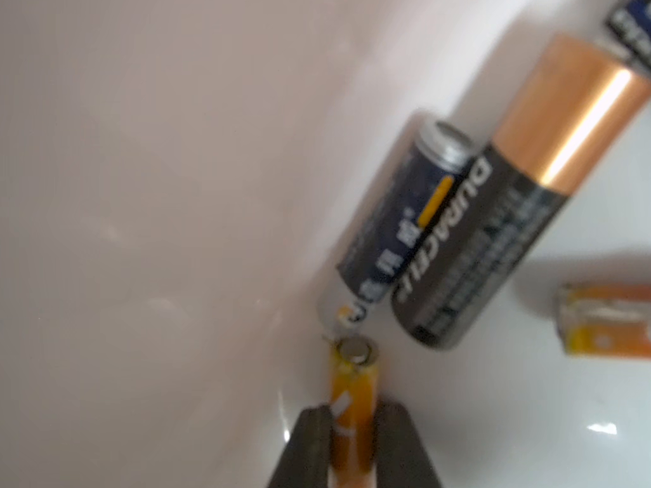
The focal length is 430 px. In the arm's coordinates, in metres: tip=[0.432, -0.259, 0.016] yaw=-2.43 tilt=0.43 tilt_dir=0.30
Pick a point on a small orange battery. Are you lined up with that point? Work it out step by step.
Small orange battery: pixel (353, 448)
Spot straight below the gripper: (347, 428)
Error right in the image: about 0.005 m
Error up in the image: about 0.005 m, after correcting for the viewing angle (in raw pixels, the point is below the landing spot)
Image right, in the arm's axes = (cos(yaw), sin(yaw)) = (cos(-2.43), sin(-2.43)) = (-0.757, -0.653)
Image up, in the arm's axes = (-sin(yaw), cos(yaw)) = (0.653, -0.757)
Move = error right * image right + error up * image up = 0.005 * (-0.757, -0.653) + 0.005 * (0.653, -0.757) = (-0.001, -0.007) m
Goal = tip + move = (0.432, -0.259) + (-0.001, -0.007) = (0.431, -0.266) m
Length of the move = sqrt((-0.001)^2 + (-0.007)^2) = 0.007 m
Lined up (within 0.02 m)? 0.007 < 0.02, so yes
